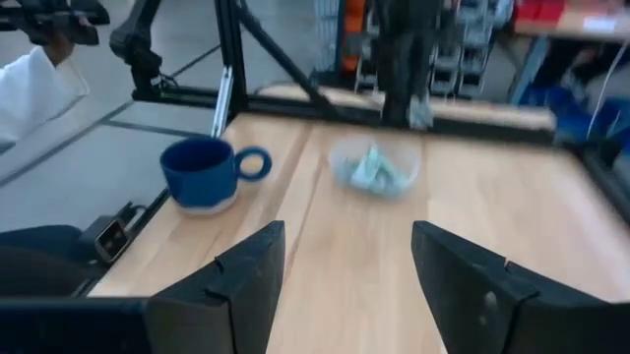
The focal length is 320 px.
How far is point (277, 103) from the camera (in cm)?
75.0
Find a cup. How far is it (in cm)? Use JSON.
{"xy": [200, 161], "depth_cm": 50.7}
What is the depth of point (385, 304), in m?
0.386
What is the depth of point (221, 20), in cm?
62.0
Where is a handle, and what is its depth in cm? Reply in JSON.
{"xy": [250, 151], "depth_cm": 50.0}
